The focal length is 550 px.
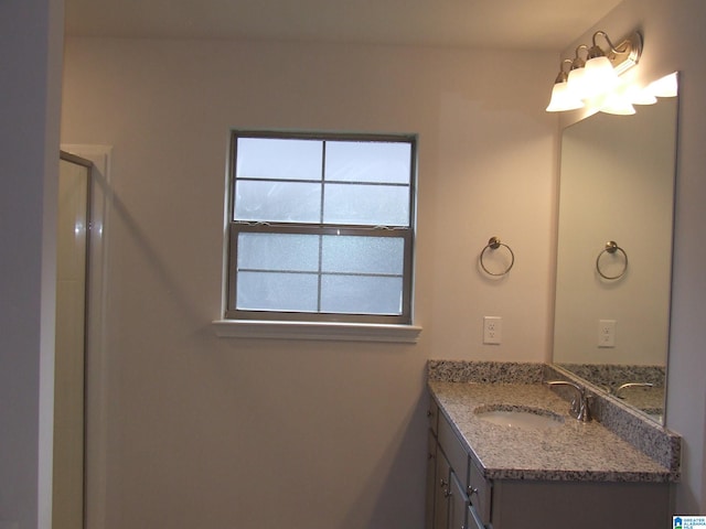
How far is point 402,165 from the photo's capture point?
8.29 feet

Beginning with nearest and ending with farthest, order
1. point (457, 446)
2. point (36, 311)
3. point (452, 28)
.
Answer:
1. point (36, 311)
2. point (457, 446)
3. point (452, 28)

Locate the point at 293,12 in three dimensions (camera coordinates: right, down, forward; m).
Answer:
(-0.23, -0.97, 2.11)

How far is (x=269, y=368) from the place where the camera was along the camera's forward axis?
2.45 metres

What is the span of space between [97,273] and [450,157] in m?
1.63

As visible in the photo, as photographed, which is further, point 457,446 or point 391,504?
point 391,504

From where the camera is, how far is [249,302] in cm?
254

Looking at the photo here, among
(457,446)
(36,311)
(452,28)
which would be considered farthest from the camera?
(452,28)

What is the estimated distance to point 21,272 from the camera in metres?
1.42

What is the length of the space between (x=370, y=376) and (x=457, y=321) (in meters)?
0.46

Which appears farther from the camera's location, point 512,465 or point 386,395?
point 386,395

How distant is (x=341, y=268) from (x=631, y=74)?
1.37 m

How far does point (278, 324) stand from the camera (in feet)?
7.95

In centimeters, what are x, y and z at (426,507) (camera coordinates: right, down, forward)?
(33, 108, 245)

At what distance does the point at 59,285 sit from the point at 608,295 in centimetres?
218

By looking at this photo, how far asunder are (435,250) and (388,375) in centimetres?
59

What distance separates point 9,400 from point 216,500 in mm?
1298

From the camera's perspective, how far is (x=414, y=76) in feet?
7.92

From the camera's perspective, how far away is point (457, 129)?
242 centimetres

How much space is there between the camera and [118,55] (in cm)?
241

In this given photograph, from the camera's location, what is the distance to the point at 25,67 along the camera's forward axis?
1.42 m

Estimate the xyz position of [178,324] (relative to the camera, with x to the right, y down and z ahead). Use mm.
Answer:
(-776, 267, 2447)
